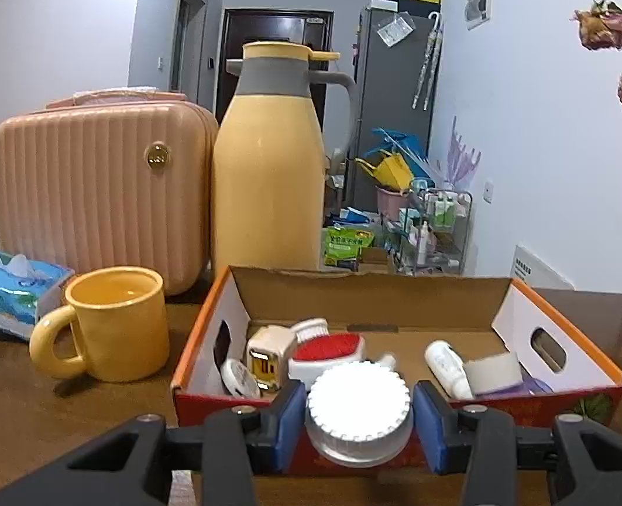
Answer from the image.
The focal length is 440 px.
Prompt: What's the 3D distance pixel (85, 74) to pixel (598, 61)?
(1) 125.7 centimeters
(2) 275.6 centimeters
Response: (2) 275.6 centimeters

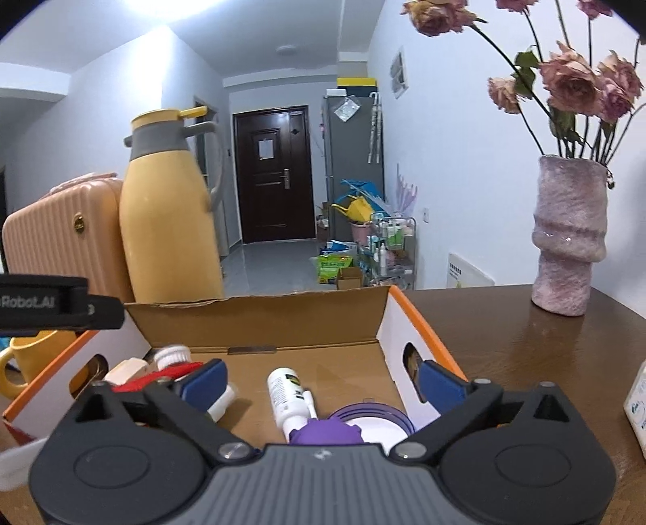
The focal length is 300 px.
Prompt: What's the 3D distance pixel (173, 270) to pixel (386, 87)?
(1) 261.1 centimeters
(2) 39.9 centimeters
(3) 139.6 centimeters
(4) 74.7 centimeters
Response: (1) 261.1 centimeters

